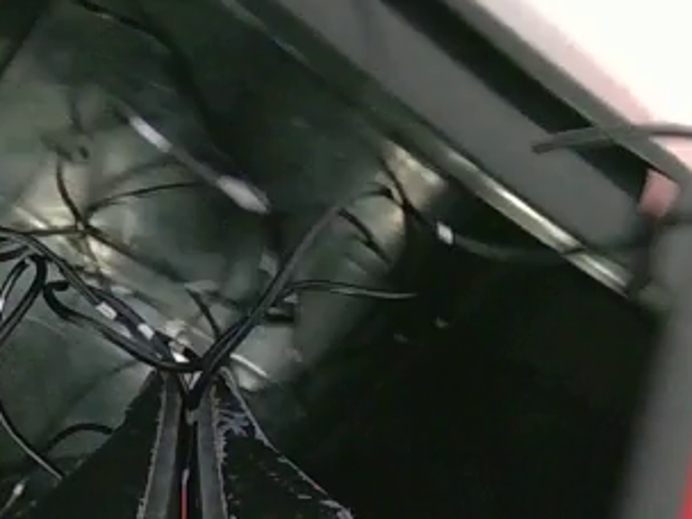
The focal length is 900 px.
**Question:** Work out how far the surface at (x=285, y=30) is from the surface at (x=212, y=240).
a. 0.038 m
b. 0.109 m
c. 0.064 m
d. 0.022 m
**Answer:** c. 0.064 m

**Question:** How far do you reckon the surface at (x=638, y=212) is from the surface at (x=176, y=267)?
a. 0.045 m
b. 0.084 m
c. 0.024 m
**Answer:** b. 0.084 m

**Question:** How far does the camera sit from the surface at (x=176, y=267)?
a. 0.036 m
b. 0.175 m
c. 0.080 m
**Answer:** b. 0.175 m

